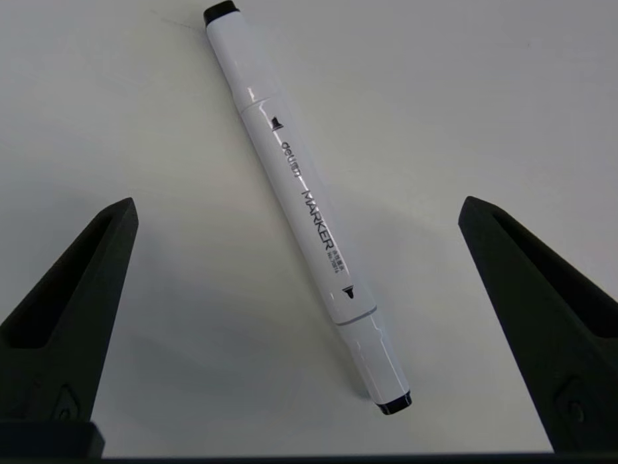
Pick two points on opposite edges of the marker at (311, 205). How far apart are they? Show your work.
Actual span ≈ 1.5 cm
Edges: (286, 217), (326, 199)
Span in the image = √((326 − 286)² + (217 − 199)²) = 44 px
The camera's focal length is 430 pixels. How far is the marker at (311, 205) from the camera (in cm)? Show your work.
Depth = focal length × actual span ÷ span in the image = 430 × 1.5 ÷ 44 = 14.7 cm
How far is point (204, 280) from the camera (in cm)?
15.7
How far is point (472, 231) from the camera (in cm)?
11.5
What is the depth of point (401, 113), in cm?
16.3
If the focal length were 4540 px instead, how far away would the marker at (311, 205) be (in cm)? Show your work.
Depth = focal length × actual span ÷ span in the image = 4540 × 1.5 ÷ 44 = 154.8 cm
